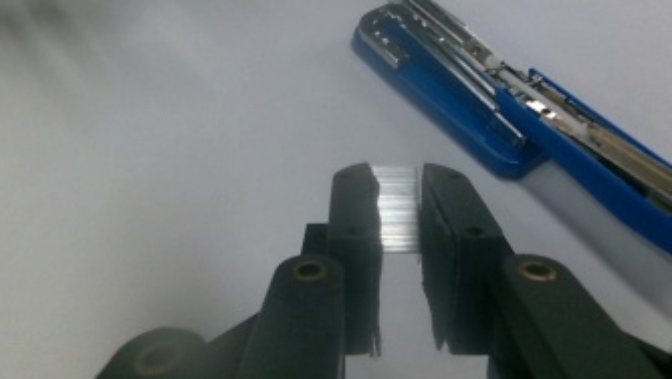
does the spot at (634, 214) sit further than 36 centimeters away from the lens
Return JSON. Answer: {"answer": false}
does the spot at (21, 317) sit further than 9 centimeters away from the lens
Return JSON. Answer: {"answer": true}
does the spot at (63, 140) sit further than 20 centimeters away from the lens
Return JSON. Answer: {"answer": true}
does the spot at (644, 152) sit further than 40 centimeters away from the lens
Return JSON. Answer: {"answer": false}
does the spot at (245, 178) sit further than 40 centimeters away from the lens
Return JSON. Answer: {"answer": false}
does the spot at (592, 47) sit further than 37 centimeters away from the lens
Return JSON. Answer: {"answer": false}
